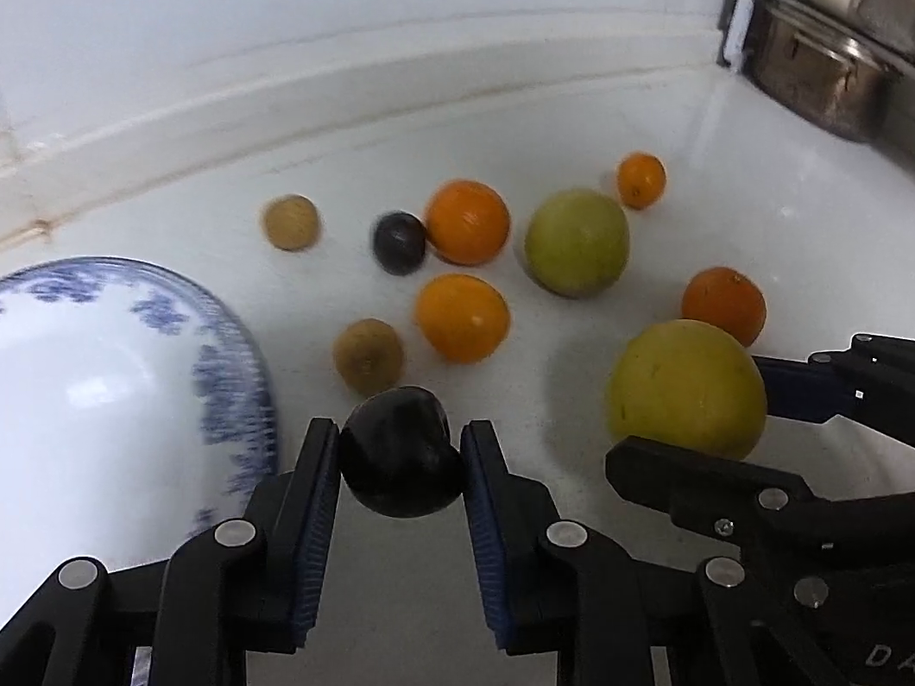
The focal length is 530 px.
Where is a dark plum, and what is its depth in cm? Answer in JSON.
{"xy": [400, 451], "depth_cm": 11.5}
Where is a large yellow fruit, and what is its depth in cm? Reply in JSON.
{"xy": [685, 388], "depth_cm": 13.2}
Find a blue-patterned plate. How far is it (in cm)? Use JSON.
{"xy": [32, 448], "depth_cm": 16.4}
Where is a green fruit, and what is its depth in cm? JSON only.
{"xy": [576, 243], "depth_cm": 21.3}
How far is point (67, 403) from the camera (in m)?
0.180
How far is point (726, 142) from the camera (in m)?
0.371
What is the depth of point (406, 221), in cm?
23.2
